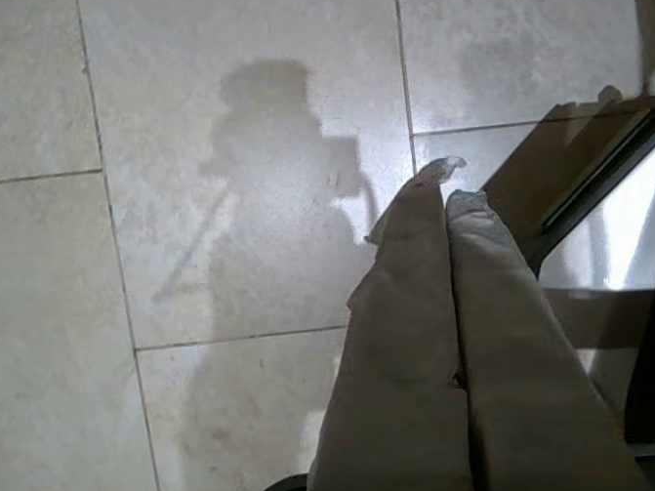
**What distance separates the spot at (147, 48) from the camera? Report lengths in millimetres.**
About 700 millimetres from the camera.

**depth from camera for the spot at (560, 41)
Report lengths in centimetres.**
67 centimetres from the camera.

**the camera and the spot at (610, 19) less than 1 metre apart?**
yep

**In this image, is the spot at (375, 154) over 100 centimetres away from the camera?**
nope

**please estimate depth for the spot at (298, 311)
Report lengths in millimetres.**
It's about 731 millimetres away.

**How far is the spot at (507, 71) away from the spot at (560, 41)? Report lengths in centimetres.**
Around 7 centimetres, point to point.

